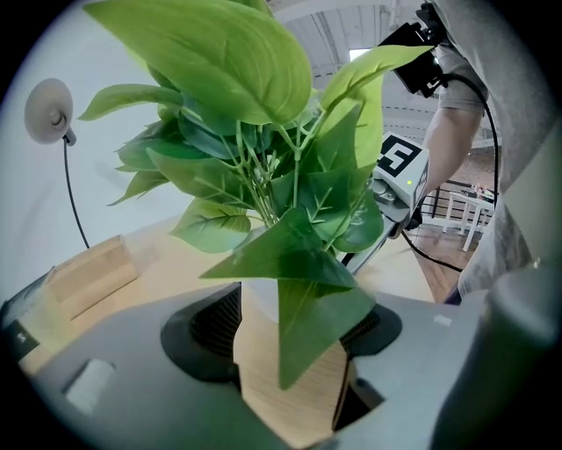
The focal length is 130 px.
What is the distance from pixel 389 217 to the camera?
0.392ft

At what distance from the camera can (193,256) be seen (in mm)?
281

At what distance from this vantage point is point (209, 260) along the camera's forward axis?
267 mm

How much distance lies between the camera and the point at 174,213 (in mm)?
627

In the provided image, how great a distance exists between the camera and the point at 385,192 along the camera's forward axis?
0.121 metres

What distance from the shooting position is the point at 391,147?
0.119 meters

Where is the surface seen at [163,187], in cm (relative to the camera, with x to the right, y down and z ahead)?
(-64.3, -18.6, 55.8)

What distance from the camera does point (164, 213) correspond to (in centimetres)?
57.7

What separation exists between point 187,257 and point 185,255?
1.2cm

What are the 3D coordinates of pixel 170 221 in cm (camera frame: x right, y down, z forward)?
(-55.6, -0.1, 53.9)

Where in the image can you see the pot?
(259,302)

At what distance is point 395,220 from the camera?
116 mm
